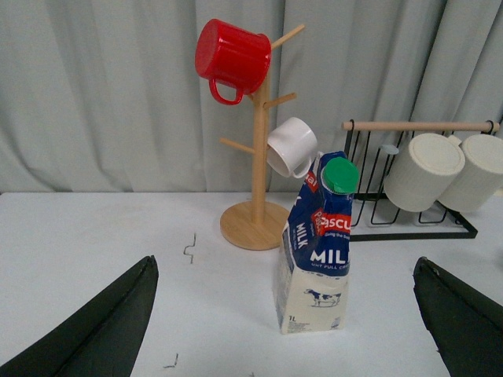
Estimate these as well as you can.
Input: Robot gripper question: is the wooden mug tree within 90 cm of the fingertips in a straight line? Answer in JSON.
Output: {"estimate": true}
Input: The small white mug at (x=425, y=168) is the target. Which way does the wooden mug tree have to move in the image to reach it, right or left? Answer in JSON.
Output: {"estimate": "right"}
Input: Going by the image alone, is the cup on the right or the left of the small white mug? Answer in JSON.
Output: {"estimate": "left"}
